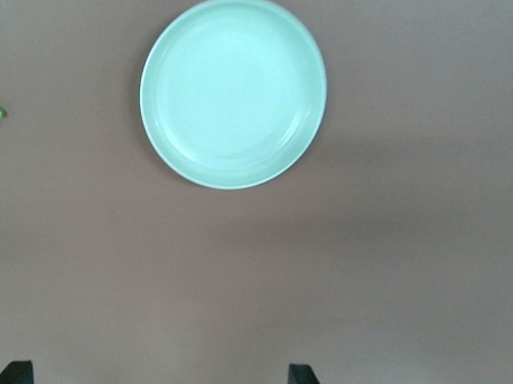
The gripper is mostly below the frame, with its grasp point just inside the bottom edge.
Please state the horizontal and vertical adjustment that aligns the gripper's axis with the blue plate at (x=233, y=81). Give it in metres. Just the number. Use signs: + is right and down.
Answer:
0.06, -0.17
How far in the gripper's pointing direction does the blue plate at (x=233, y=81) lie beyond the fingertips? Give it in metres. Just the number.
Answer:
0.33
